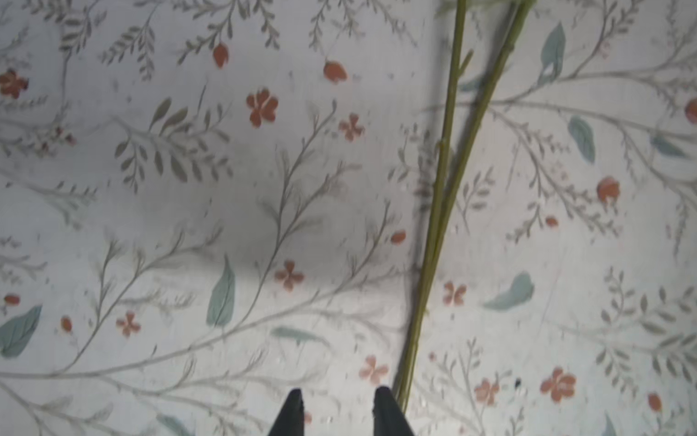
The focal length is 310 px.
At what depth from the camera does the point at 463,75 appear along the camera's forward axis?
0.508ft

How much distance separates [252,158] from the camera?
0.505 feet

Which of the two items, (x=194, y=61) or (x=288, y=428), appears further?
(x=194, y=61)

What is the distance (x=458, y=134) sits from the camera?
155 millimetres

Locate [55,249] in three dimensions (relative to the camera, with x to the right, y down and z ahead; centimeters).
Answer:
(-15.2, 1.5, 15.4)

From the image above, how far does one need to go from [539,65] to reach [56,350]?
0.28 metres

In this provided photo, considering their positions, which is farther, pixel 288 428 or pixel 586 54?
pixel 586 54

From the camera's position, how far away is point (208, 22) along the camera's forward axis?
153 millimetres

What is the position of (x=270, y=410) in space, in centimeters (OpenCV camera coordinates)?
(-4.1, 9.3, 15.5)

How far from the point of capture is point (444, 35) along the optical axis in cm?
15.4

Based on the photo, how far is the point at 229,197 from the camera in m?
0.15

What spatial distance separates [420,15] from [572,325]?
161 millimetres

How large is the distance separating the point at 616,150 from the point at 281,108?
165 millimetres

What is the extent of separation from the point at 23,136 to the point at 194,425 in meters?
0.16

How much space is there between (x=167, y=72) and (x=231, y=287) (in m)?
0.10

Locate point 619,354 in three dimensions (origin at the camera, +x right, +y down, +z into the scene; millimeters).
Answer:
(135, 64, 157)

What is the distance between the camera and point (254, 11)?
15.3 centimetres

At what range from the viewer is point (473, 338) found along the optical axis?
6.14 inches

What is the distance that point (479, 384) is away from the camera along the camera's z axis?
156 millimetres

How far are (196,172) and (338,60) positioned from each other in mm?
88

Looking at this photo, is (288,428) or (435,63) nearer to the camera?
(288,428)
